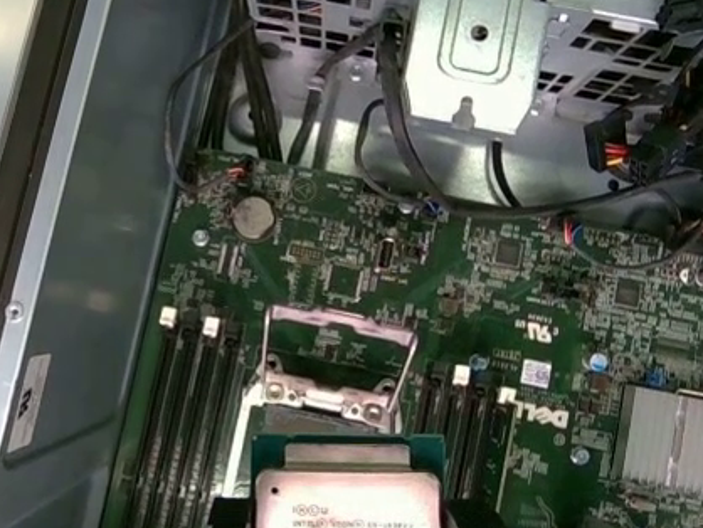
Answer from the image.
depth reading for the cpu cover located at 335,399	0.308 m.
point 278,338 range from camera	0.318 m.
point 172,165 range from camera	0.289 m.
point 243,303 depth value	0.319 m.
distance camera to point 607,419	0.320 m.
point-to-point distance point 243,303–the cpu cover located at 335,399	0.063 m.
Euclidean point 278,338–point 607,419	0.158 m.
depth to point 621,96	0.327 m.
